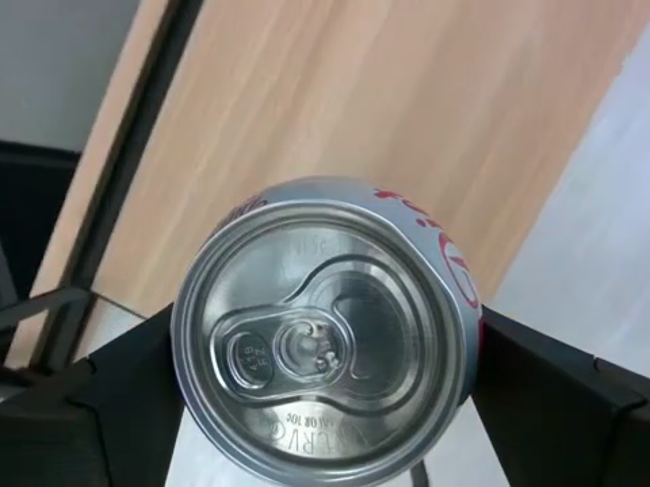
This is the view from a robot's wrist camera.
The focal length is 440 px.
Point 356,306 and point 477,35: which one is nearer to the camera? Point 356,306.
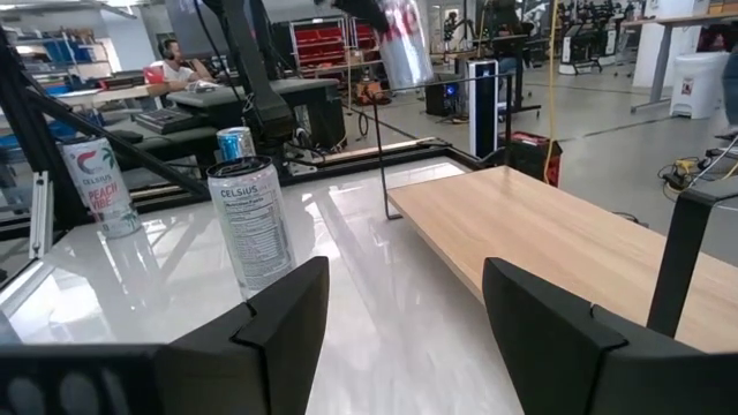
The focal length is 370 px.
Point 67,300 and point 661,50: which one is nearer to the camera? Point 67,300.
